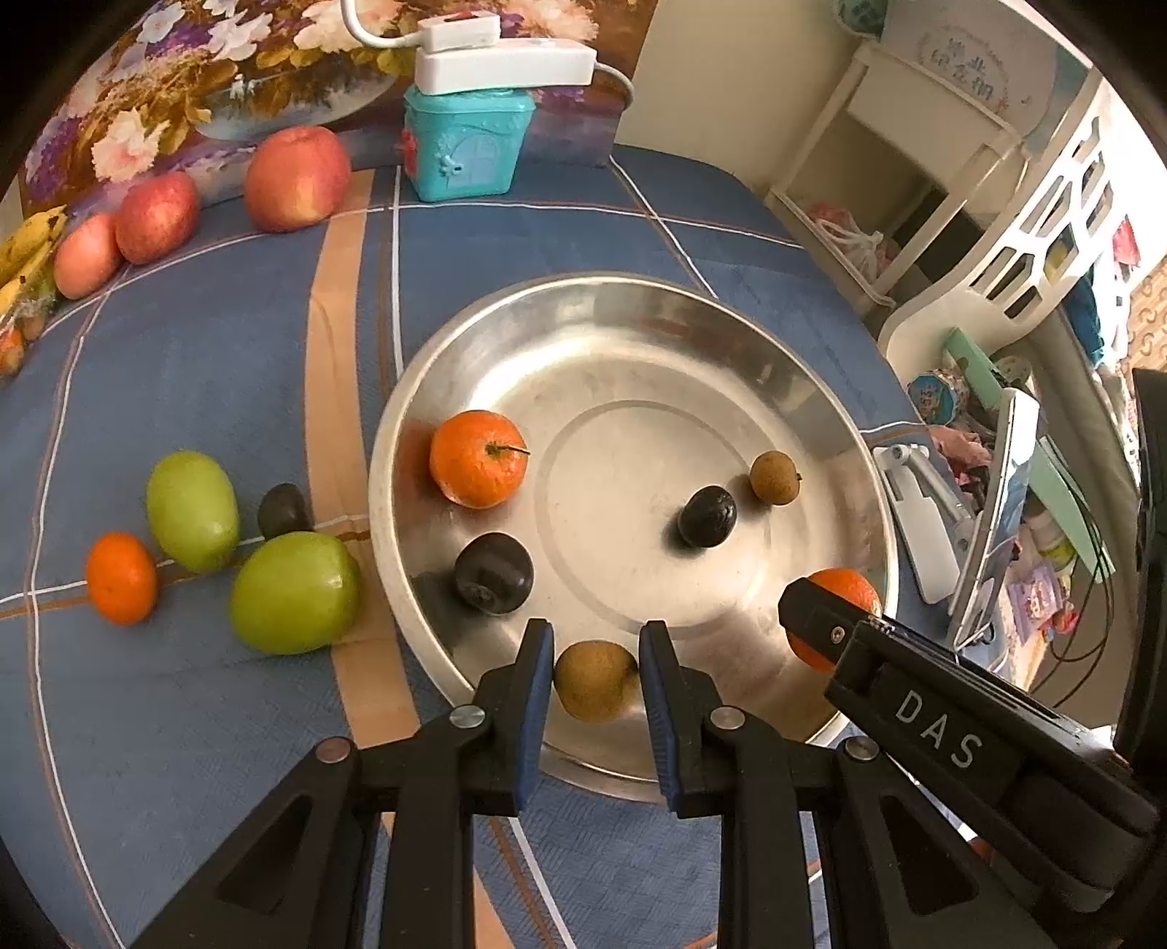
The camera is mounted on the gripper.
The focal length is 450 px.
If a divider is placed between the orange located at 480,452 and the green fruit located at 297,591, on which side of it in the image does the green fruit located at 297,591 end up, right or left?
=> Left.
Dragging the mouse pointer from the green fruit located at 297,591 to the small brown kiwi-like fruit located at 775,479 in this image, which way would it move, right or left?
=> Right.
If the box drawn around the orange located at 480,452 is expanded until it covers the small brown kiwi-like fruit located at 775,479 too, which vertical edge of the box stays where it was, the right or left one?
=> Left.
